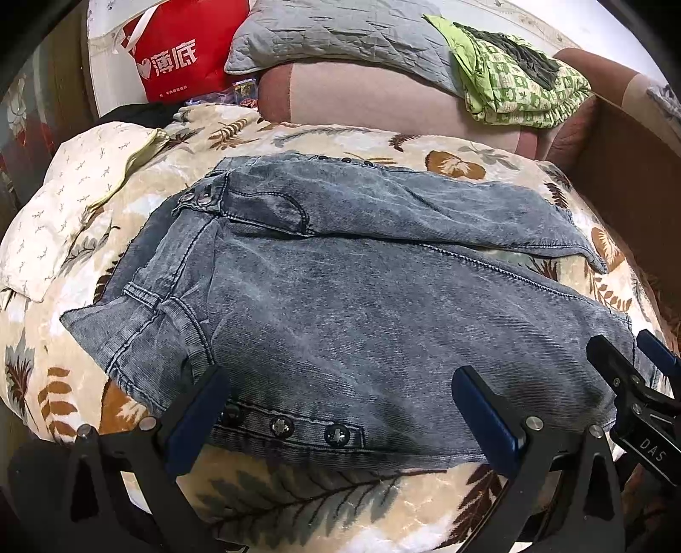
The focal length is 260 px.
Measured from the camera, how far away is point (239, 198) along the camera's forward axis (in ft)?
0.807

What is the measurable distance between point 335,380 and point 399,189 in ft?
0.774

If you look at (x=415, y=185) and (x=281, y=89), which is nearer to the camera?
(x=415, y=185)

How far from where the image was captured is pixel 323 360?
15.9cm

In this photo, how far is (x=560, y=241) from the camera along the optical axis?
257 mm

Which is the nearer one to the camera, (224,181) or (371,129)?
(224,181)

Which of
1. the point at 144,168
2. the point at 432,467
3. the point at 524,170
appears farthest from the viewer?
the point at 524,170

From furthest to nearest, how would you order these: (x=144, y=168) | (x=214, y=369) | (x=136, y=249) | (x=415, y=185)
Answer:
(x=144, y=168)
(x=415, y=185)
(x=136, y=249)
(x=214, y=369)

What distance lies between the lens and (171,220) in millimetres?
245

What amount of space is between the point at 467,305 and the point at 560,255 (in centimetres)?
19.8

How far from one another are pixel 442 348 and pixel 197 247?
0.210m

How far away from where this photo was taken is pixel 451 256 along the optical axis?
0.246 meters

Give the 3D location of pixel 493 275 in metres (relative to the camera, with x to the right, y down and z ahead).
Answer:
(0.156, -0.003, 0.235)

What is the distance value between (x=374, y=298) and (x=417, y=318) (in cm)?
3.7

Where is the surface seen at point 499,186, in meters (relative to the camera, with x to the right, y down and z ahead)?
(0.249, -0.145, 0.339)

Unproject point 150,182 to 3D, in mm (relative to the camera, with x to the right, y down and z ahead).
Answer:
(-249, -129, 264)

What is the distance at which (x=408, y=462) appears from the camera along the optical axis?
0.124 metres

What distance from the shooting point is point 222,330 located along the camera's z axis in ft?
0.494

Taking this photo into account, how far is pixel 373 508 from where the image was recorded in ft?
0.364

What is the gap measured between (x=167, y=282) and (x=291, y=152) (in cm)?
30.6

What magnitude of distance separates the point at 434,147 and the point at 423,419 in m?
0.516

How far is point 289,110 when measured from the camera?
21.69 inches

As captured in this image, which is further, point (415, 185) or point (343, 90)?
point (343, 90)
